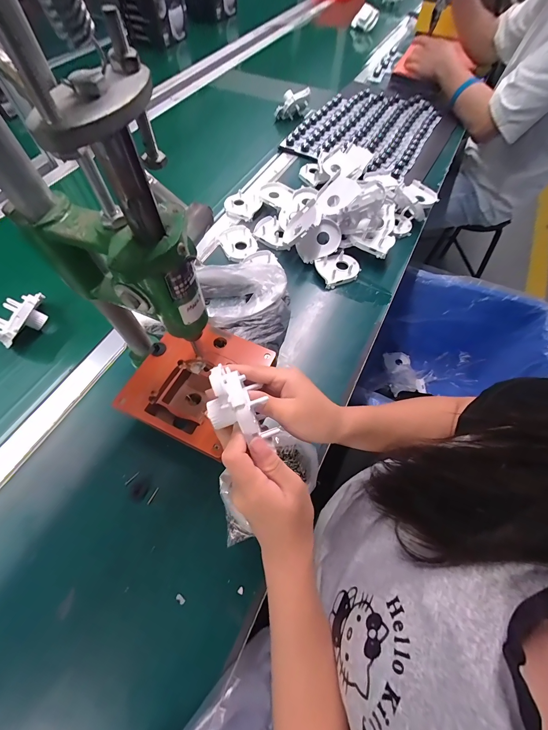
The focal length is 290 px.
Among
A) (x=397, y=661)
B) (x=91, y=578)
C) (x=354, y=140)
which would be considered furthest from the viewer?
(x=354, y=140)

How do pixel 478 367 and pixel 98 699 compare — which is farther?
pixel 478 367

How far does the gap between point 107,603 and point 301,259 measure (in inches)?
22.39

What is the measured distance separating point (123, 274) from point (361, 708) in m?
0.341

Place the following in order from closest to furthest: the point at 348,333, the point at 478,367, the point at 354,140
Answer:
the point at 348,333, the point at 354,140, the point at 478,367

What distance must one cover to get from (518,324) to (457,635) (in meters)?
0.766

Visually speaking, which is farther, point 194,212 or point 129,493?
point 129,493

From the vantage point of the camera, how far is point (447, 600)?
20.6cm

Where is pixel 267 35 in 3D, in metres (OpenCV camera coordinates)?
(-0.024, -1.170, 1.022)

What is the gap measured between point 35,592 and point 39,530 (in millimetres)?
60

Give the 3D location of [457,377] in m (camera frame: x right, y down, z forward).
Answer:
(0.560, 0.037, 0.877)

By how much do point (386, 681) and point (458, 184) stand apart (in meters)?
1.103

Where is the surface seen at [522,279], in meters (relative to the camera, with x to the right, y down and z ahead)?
(0.999, -0.342, 1.157)

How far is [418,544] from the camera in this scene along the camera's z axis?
251 mm

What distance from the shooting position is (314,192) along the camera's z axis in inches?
23.49

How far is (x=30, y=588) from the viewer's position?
0.310 metres

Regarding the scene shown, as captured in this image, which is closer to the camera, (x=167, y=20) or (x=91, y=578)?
(x=91, y=578)

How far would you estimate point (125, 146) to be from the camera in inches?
6.01

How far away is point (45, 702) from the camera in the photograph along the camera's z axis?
28.2cm

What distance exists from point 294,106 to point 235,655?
108.7 centimetres

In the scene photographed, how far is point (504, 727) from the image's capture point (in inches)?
6.00

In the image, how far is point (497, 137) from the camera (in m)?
0.726

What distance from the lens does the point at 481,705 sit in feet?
0.533
